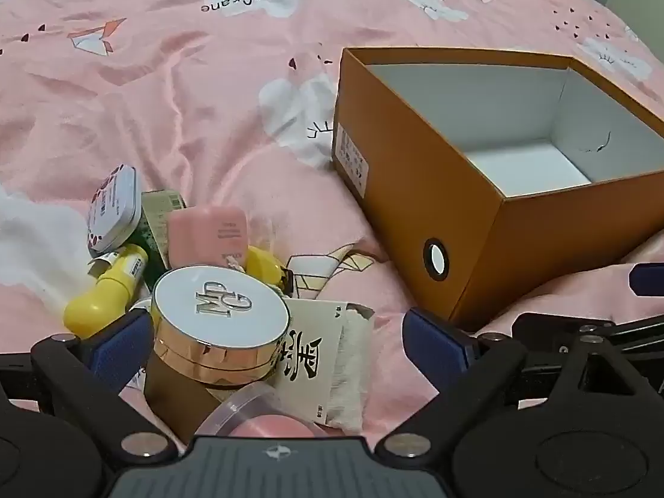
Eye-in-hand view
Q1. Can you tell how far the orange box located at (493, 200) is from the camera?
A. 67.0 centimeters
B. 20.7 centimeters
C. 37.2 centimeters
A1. B

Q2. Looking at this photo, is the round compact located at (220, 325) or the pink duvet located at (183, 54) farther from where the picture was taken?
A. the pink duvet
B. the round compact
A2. A

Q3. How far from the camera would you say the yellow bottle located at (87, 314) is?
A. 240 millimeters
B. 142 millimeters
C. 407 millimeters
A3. A

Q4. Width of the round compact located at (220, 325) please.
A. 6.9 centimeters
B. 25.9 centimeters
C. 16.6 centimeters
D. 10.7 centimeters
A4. A

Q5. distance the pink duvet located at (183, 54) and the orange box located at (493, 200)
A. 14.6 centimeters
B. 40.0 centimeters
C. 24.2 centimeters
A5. B

